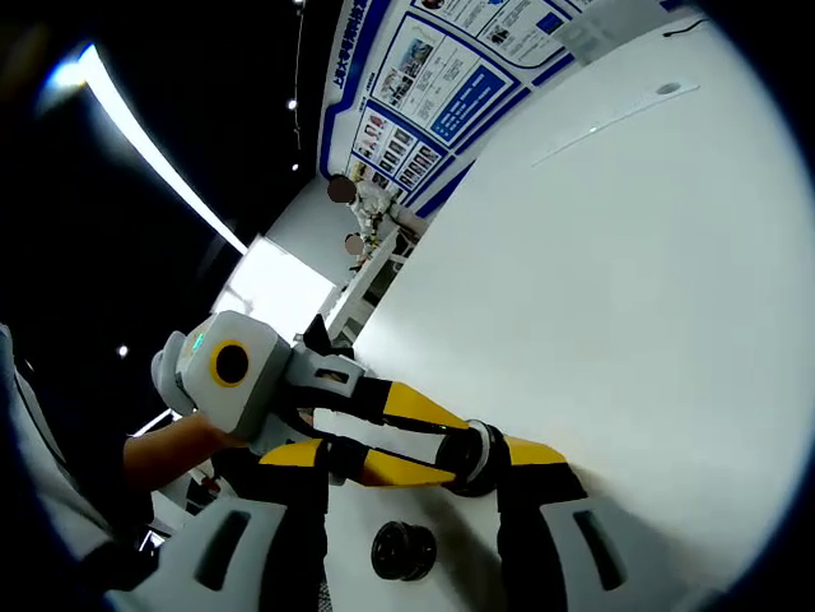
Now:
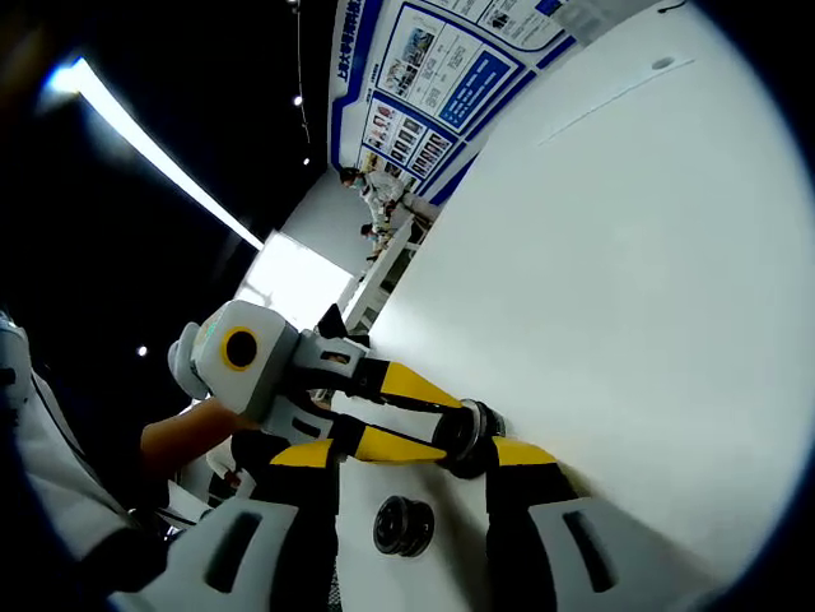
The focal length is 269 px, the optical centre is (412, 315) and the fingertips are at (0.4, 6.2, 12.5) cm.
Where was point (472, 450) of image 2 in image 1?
[482, 471]
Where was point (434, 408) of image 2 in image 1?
[440, 430]
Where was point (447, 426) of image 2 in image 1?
[452, 447]
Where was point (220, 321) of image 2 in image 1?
[209, 334]
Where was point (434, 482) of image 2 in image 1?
[436, 507]
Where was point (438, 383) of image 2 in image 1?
[441, 402]
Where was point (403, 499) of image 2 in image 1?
[402, 524]
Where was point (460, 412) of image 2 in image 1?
[467, 433]
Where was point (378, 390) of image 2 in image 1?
[380, 411]
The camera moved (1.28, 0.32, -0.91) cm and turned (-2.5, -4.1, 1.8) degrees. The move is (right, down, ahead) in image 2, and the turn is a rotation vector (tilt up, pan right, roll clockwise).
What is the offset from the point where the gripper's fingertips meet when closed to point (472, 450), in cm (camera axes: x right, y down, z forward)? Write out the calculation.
Match in image 1: (482, 471)
Lens distortion: too large to triangulate
Depth by eye ≈ 11.7 cm
Right of the camera ≈ 2.9 cm
Down from the camera ≈ 6.6 cm
From the fingertips = (right, down, depth) - fingertips = (2.9, 6.6, 11.7) - (0.4, 6.2, 12.5) = (2.5, 0.4, -0.8) cm
Would closing now pinch that exact spot? maybe
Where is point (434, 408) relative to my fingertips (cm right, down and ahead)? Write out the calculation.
Match in image 1: (440, 430)
Lens distortion: small
With the camera's turn undone = (440, 430) rotated by (2.5, 4.1, -1.8) degrees = (462, 416)
Parallax in x = 462 - 434 = 28 px
Pixels from centre = 462 - 412 = 50 px
Depth = (focal length × move right - pixels from centre × move ahead) / parallax = (269 × 1.28 - 50 × (-0.91)) / 28 = (344.32 - (-45.5)) / 28 = 389.82 / 28 = 13.9 cm
Right of the camera ≈ 1.2 cm
Down from the camera ≈ 5.0 cm
From the fingertips = (right, down, depth) - fingertips = (1.2, 5.0, 13.9) - (0.4, 6.2, 12.5) = (0.8, -1.2, 1.4) cm
Would closing now pinch that exact spot? maybe
